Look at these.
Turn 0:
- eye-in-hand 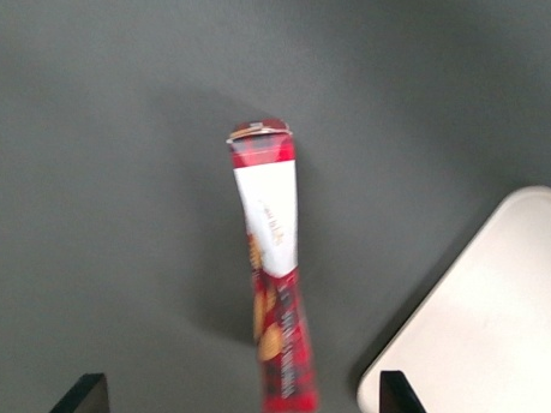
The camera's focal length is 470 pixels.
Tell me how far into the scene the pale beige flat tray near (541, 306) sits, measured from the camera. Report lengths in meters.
Approximately 0.435m.
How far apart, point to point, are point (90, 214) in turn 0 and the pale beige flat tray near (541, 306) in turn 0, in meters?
Approximately 0.424m.
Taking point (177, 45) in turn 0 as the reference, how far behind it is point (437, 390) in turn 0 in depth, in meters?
Approximately 0.072m.
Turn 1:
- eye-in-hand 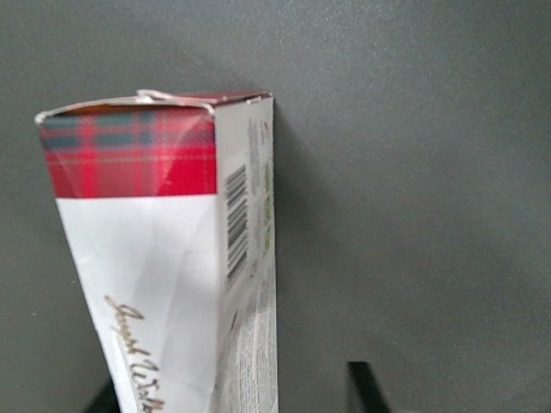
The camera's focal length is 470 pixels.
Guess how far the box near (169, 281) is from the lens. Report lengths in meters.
Approximately 0.099m.
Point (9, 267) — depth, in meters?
Approximately 0.227m.
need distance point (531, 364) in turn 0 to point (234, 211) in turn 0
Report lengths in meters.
Approximately 0.325m.
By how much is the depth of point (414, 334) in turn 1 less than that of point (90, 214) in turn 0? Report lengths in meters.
0.199m.
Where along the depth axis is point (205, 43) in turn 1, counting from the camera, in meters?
Approximately 0.192m.
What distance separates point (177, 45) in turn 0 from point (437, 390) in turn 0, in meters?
Approximately 0.399m.
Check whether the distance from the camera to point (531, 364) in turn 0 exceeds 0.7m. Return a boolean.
False
